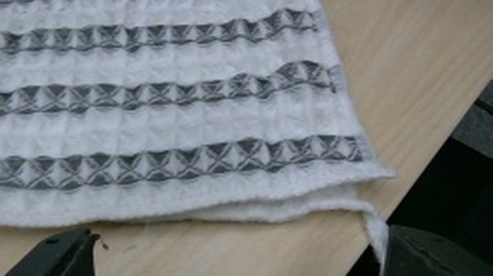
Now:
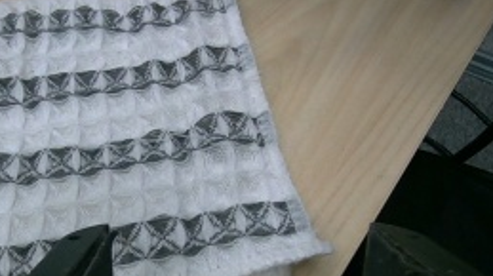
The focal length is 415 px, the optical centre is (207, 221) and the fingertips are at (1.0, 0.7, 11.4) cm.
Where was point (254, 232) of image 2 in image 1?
[327, 157]
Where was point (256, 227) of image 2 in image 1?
[329, 153]
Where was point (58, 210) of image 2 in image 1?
[159, 130]
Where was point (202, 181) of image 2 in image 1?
[283, 115]
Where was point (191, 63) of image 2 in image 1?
[271, 24]
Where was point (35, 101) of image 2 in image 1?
[136, 46]
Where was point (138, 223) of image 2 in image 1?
[228, 143]
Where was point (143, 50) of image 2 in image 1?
[229, 11]
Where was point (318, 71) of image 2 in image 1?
[381, 41]
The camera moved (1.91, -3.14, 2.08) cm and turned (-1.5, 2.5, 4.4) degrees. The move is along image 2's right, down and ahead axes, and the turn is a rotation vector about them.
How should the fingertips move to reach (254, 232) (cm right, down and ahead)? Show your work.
Same point in image 1: (327, 157)
Lens distortion: small
Without the rotation = (327, 157) rotated by (1.5, -2.5, -4.4) degrees = (303, 138)
Disparity in y = 138 − 232 = -94 px
Pixels from centre = 138 − 221 = -83 px
Depth = (focal length × move down − pixels from centre × move ahead) / disparity = (415 × (-3.14) − (-83) × 2.08) / (-94) = (-1303.1 − (-172.64)) / (-94) = -1130.46 / (-94) = 12.0 cm
Right of the camera = (x − centre x) × depth / focal length = (254 − 207) × 12.0 / 415 = 1.4 cm
Down from the camera = (y − centre y) × depth / focal length = (232 − 221) × 12.0 / 415 = 0.3 cm
From the fingertips = (right, down, depth) − fingertips = (1.4, 0.3, 12.0) − (1.0, 0.7, 11.4) = (0.4, -0.4, 0.6) cm
If I closed now, would that point be between the fingertips? maybe
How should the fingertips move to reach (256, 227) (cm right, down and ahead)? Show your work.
Same point in image 1: (329, 153)
Lens distortion: small
Without the rotation = (329, 153) rotated by (1.5, -2.5, -4.4) degrees = (304, 134)
Disparity in y = 134 − 227 = -93 px
Pixels from centre = 134 − 221 = -87 px
Depth = (focal length × move down − pixels from centre × move ahead) / disparity = (415 × (-3.14) − (-87) × 2.08) / (-93) = (-1303.1 − (-180.96)) / (-93) = -1122.14 / (-93) = 12.1 cm
Right of the camera = (x − centre x) × depth / focal length = (256 − 207) × 12.1 / 415 = 1.4 cm
Down from the camera = (y − centre y) × depth / focal length = (227 − 221) × 12.1 / 415 = 0.2 cm
From the fingertips = (right, down, depth) − fingertips = (1.4, 0.2, 12.1) − (1.0, 0.7, 11.4) = (0.4, -0.5, 0.7) cm
If I closed now, would that point be between the fingertips? maybe
